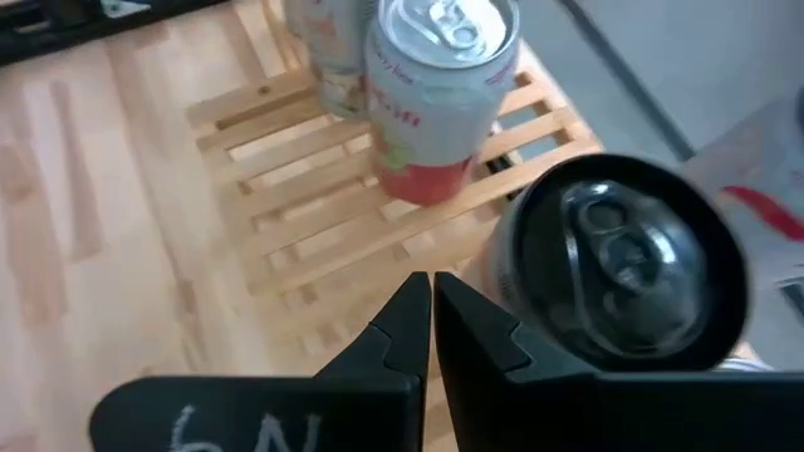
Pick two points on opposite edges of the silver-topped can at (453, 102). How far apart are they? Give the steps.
Real span ≈ 5.7 cm
Opposite edges: (368, 102), (500, 102)
Apparent span = 500 − 368 = 132 px
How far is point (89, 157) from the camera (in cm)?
44.6
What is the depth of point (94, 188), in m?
0.434
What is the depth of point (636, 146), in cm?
147.1
